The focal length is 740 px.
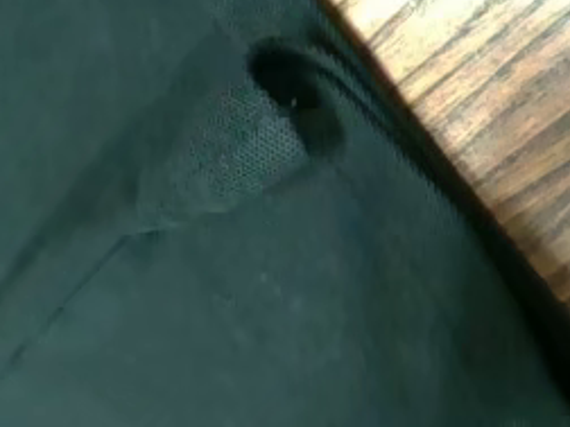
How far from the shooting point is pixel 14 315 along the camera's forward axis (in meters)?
0.241

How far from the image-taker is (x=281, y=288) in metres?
0.170

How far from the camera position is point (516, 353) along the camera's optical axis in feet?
0.469

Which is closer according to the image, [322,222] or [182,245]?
[322,222]

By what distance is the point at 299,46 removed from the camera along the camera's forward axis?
0.142m

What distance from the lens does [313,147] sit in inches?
5.86

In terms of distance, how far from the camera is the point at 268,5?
0.466ft

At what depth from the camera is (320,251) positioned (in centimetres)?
15.9

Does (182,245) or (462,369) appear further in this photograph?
(182,245)

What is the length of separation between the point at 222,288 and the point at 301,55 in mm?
65

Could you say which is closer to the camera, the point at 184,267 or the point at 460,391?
the point at 460,391

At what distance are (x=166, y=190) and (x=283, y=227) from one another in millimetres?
34

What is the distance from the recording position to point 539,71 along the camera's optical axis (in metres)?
0.120

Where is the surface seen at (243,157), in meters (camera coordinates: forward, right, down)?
(0.160, -0.009, -0.012)

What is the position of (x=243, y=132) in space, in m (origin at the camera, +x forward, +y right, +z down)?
(0.157, -0.009, -0.017)

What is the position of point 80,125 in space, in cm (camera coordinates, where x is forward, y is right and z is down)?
(18.6, -5.2, -2.3)

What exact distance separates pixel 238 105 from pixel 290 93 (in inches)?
0.54

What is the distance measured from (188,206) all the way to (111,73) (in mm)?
36

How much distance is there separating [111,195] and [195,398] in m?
0.061

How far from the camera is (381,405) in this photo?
16.8 centimetres

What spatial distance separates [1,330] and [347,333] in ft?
0.460
